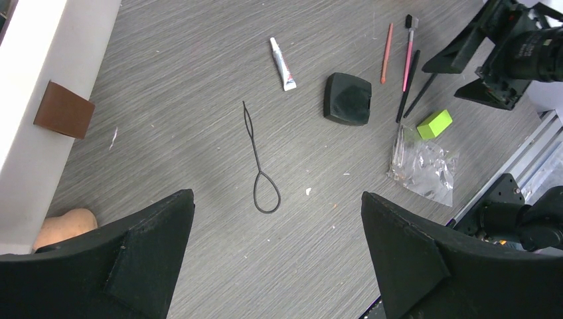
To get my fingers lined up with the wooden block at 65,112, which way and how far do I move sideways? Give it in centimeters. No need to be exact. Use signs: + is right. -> -10
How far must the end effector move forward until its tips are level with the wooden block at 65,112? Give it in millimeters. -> 21
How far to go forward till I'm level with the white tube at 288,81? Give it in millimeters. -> 246
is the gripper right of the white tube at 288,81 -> No.
